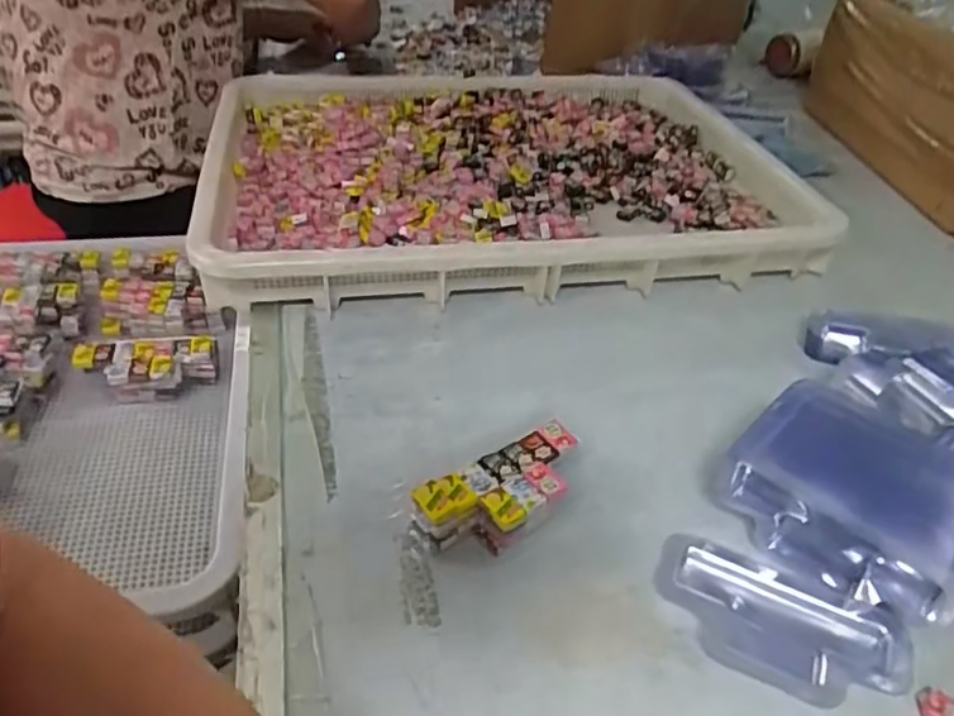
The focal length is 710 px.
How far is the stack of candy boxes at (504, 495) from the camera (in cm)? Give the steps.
Edge pixels: (412, 522), (577, 443)
True span: about 11.6 cm
Span in pixels = sqrt((577 - 412)^2 + (522 - 443)^2) = 183 px
Distance from the camera = focal length * true span / span in pixels = 710 * 11.6 / 183 = 45.0 cm
